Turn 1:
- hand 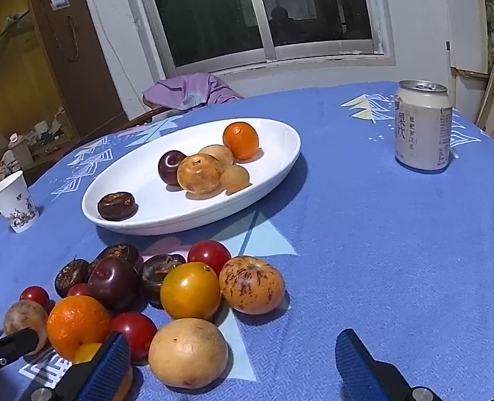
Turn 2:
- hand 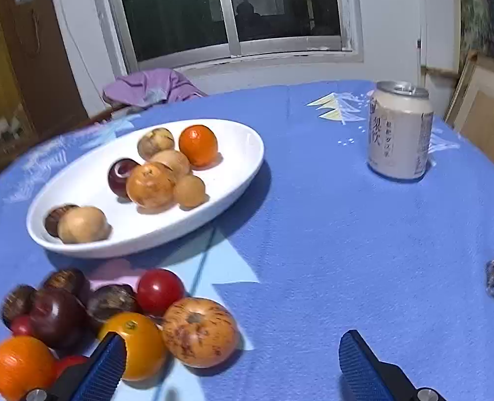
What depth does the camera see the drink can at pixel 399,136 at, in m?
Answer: roughly 0.251 meters
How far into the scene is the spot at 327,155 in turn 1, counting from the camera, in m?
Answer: roughly 0.352 meters
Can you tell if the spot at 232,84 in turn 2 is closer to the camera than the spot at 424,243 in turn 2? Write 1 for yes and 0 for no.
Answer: 0
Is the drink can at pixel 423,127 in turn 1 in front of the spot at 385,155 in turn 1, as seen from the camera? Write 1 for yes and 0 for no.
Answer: 1
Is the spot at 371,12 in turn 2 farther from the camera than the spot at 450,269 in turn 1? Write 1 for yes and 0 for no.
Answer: 1
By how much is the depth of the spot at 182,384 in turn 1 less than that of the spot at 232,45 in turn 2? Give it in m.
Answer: 1.207 meters
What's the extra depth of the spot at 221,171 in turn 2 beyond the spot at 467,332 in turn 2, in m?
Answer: roughly 0.184 meters
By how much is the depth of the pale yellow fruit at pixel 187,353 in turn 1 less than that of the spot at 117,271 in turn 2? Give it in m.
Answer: 0.083 meters
